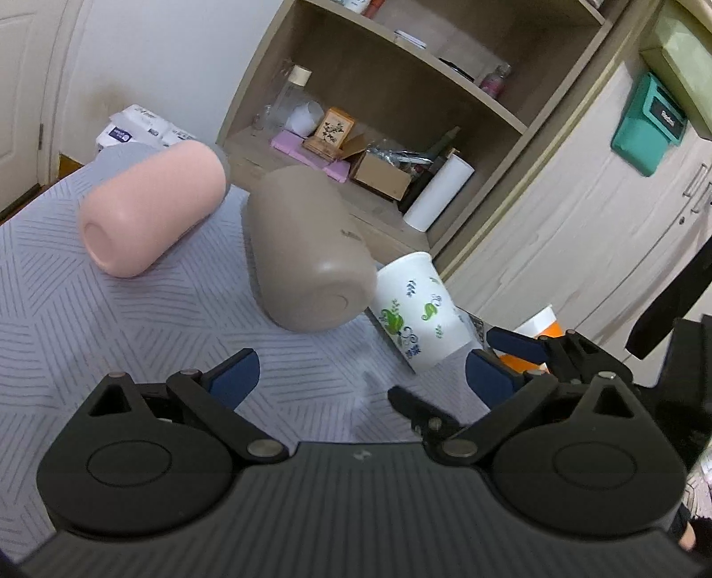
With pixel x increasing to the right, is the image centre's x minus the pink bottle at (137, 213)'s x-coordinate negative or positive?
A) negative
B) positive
B)
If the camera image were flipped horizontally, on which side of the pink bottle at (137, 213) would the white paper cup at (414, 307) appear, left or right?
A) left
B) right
A)
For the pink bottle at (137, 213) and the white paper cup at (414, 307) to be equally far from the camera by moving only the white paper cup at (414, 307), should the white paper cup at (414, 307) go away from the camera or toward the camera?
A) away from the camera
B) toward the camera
B)
